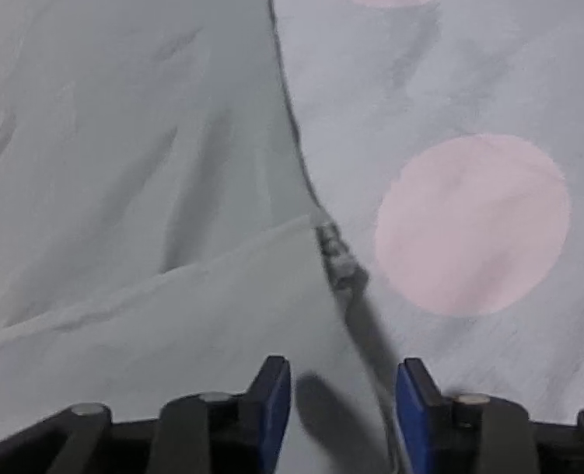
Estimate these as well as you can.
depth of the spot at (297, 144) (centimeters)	24
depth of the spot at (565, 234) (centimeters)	18
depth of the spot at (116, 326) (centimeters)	23
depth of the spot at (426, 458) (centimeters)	9
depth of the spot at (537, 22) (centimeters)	21
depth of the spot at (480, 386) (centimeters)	17
